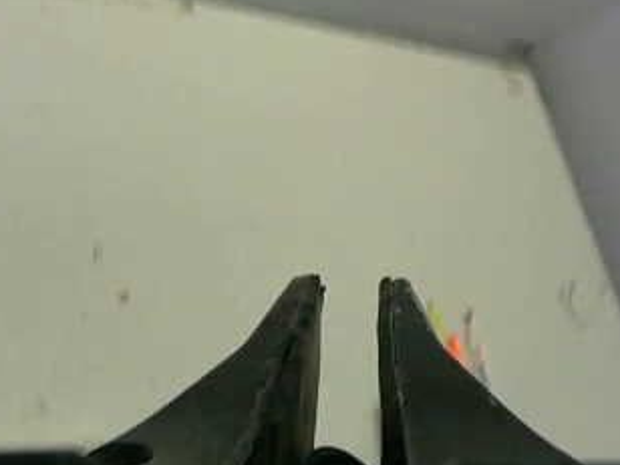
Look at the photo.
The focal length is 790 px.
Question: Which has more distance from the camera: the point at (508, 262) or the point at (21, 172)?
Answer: the point at (508, 262)

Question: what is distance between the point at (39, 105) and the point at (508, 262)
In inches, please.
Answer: roughly 16.1 inches

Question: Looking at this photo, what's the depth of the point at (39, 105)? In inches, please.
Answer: roughly 17.6 inches

